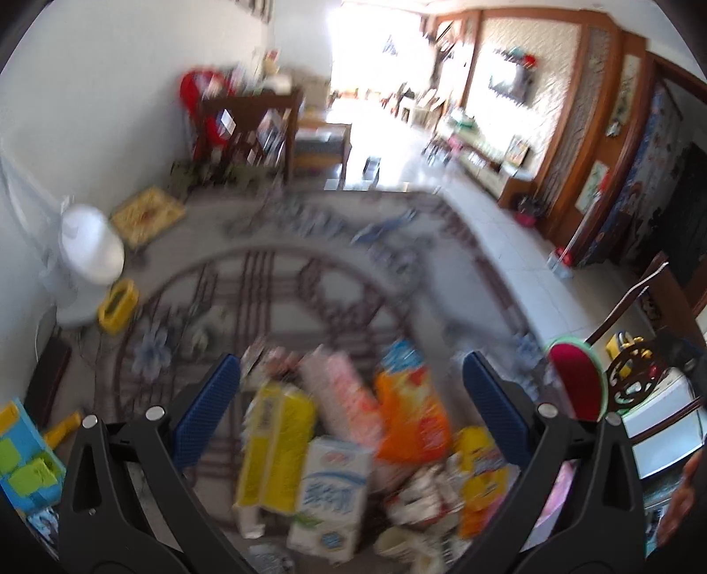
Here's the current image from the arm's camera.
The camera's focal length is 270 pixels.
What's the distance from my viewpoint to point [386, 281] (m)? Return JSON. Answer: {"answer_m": 0.439}
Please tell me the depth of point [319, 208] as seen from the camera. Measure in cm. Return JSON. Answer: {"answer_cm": 56.9}
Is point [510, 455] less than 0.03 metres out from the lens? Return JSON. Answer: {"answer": false}
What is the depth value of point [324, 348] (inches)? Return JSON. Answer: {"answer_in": 13.5}
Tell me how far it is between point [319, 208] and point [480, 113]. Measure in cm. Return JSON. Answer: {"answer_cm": 361.7}
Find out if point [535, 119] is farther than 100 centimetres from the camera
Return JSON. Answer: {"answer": true}
